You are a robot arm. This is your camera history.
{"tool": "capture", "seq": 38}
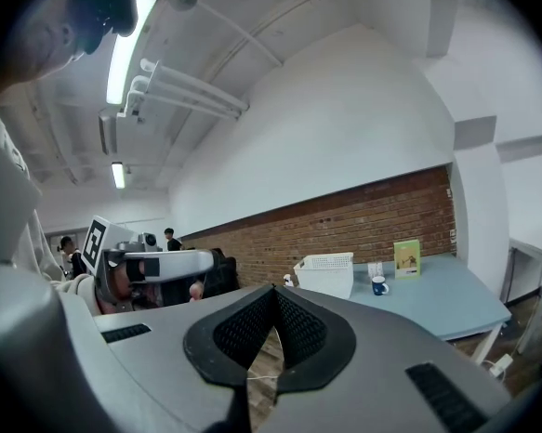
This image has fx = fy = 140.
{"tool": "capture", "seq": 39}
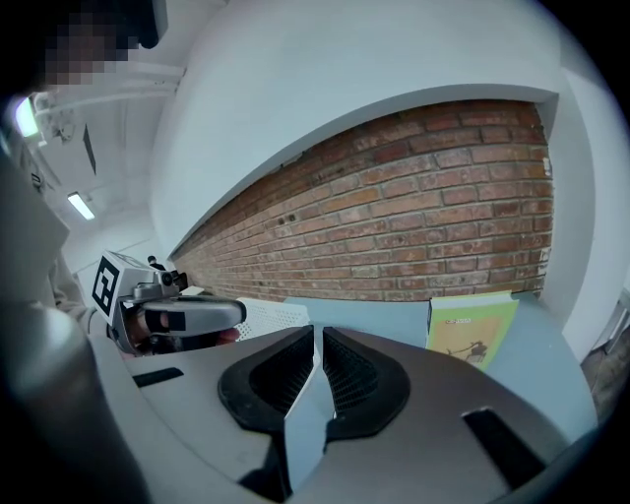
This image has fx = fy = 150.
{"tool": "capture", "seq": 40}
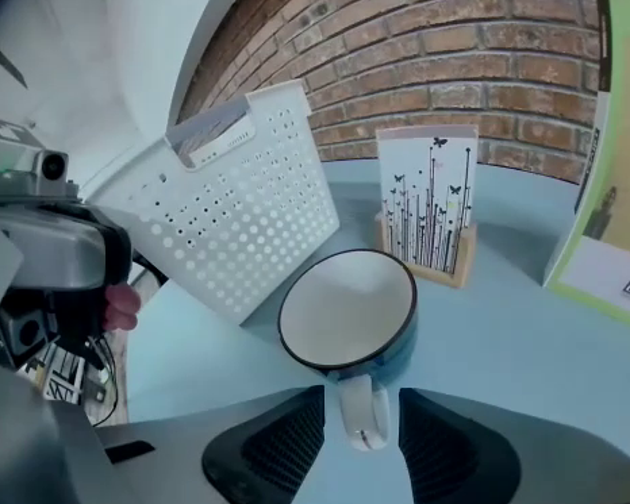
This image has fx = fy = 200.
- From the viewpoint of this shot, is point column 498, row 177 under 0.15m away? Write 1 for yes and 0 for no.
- 0
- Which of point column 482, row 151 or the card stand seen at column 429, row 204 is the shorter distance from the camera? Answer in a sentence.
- Checking point column 482, row 151 against the card stand seen at column 429, row 204, the one with less depth is the card stand seen at column 429, row 204.
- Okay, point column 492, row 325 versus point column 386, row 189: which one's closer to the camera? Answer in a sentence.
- Between point column 386, row 189 and point column 492, row 325, the nearer to the camera turns out to be point column 492, row 325.
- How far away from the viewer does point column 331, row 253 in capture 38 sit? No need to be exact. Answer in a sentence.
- Along the camera's viewing axis, point column 331, row 253 in capture 38 is 1.3m out.
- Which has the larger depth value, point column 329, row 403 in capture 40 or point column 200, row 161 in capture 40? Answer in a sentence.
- Checking point column 329, row 403 in capture 40 against point column 200, row 161 in capture 40, the farther from the camera turns out to be point column 200, row 161 in capture 40.
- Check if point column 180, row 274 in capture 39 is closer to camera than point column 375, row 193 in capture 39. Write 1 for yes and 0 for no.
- 0
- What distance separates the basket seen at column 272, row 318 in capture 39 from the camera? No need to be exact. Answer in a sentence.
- The z-distance from the camera to the basket seen at column 272, row 318 in capture 39 is 0.5m.
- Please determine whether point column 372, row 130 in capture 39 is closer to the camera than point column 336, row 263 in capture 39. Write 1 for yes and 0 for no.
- 1
